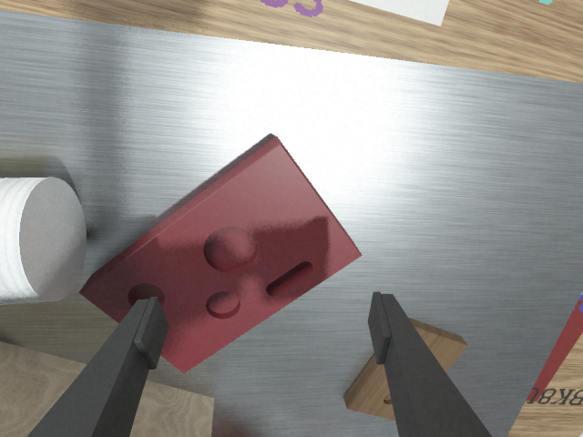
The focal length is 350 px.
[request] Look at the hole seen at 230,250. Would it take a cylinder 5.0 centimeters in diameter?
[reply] nope
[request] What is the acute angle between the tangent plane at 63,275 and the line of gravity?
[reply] 0 deg
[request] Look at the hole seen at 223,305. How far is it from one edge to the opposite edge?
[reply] 1.6 centimeters
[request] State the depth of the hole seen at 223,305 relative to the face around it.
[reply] 0.4 centimeters
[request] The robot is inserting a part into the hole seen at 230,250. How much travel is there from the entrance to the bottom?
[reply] 0.3 centimeters
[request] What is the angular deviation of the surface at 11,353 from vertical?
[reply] 0 deg
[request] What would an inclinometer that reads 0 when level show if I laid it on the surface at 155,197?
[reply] 0 deg
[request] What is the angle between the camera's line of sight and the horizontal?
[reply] 65 deg
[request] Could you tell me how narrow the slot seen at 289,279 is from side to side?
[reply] 0.8 centimeters
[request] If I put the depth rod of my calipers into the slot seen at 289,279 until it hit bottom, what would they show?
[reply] 0.7 centimeters
